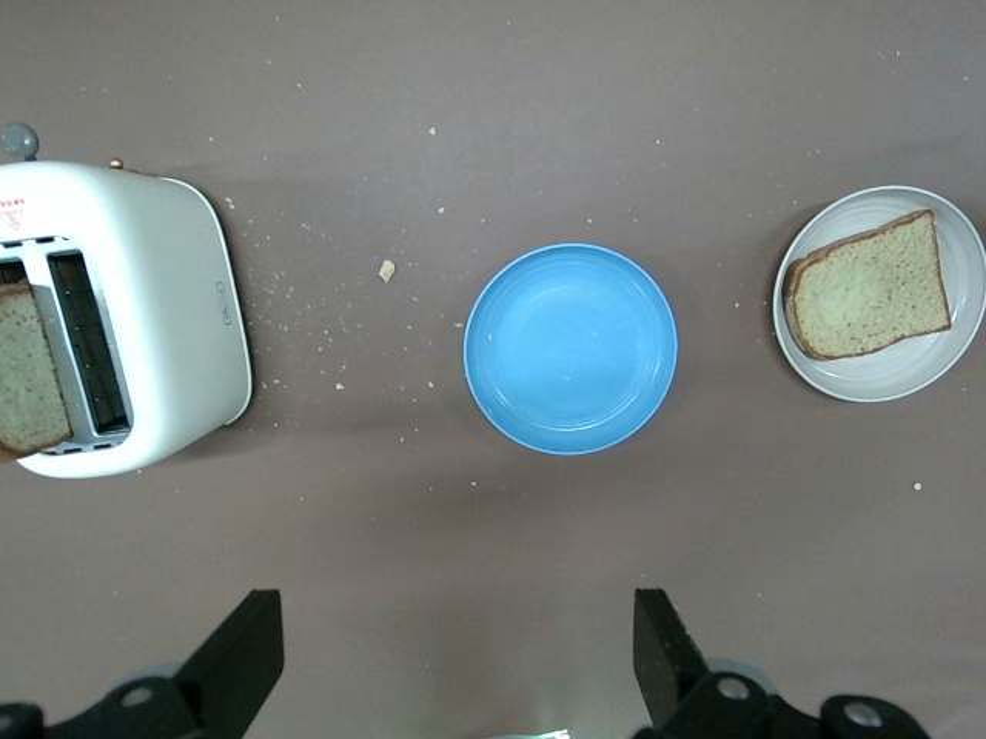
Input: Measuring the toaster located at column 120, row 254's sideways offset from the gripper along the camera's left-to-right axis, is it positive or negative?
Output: negative
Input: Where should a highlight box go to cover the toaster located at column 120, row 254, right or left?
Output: left
